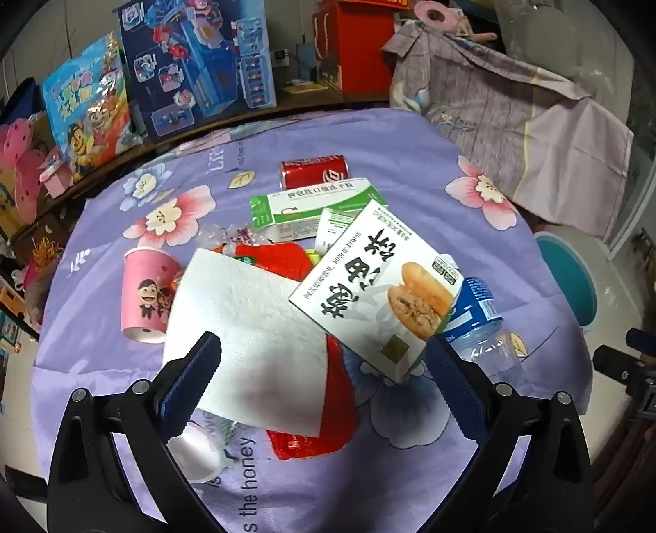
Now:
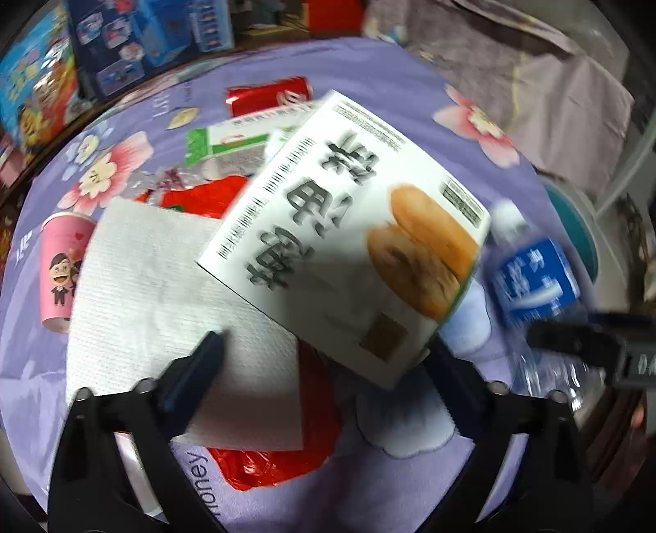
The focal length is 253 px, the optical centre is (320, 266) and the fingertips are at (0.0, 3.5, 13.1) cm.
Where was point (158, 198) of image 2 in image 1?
[231, 249]
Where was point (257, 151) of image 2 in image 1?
[309, 222]
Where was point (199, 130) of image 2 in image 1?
[259, 197]
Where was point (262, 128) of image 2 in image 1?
[311, 203]
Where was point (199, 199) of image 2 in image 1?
[265, 255]
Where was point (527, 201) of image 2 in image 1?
[519, 259]
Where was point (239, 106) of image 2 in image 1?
[291, 179]
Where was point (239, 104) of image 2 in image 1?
[291, 177]
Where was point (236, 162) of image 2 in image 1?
[292, 229]
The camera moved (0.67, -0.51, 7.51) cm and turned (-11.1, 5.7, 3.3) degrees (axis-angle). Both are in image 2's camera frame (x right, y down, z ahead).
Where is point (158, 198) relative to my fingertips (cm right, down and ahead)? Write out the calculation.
Same point in image 1: (231, 249)
Lens distortion: too large to triangulate
Depth: about 15.8 cm
Right of the camera: about -12.3 cm
Down from the camera: about -5.2 cm
From the fingertips = (right, down, depth) - fingertips = (-12.3, -5.2, 15.8) - (0.0, 3.5, 13.1) = (-12.3, -8.7, 2.7) cm
Would the fingertips close on that exact spot? no
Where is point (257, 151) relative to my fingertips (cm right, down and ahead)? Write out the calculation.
Same point in image 1: (309, 222)
Lens distortion: too large to triangulate
Depth: about 19.7 cm
Right of the camera: about -5.4 cm
Down from the camera: about -10.0 cm
From the fingertips = (right, down, depth) - fingertips = (-5.4, -10.0, 19.7) - (0.0, 3.5, 13.1) = (-5.4, -13.5, 6.6) cm
Would the fingertips close on that exact spot? no
